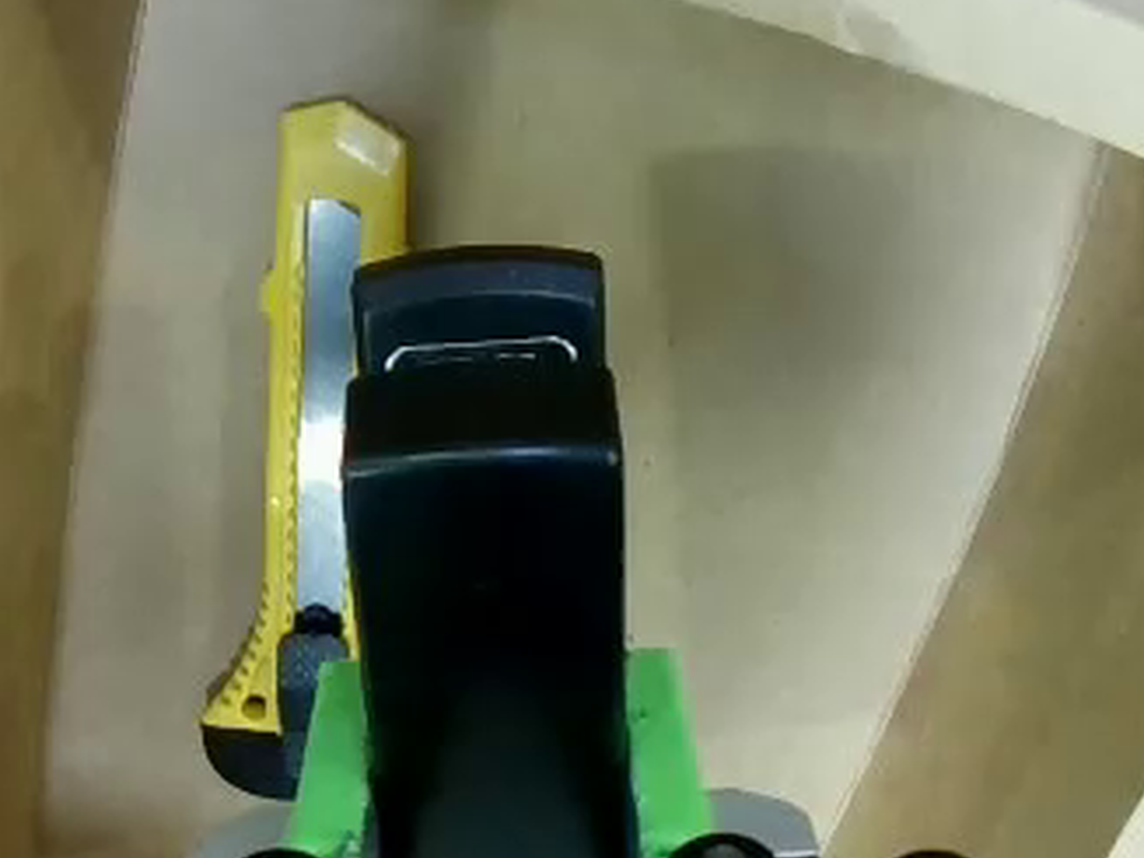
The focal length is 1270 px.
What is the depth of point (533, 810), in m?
0.127
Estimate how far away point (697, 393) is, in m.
0.237
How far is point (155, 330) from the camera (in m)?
0.236
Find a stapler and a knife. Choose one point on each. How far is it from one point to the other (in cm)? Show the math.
Stapler: pixel (484, 667), depth: about 12.0 cm
Knife: pixel (306, 429), depth: about 23.6 cm
Difference in the image plane: about 3.5 cm
Depth difference = 23.6 - 12.0 = 11.6 cm
Total distance = sqrt(difference in the image plane^2 + depth difference^2) = sqrt(3.5^2 + 11.6^2) = 12.1 cm
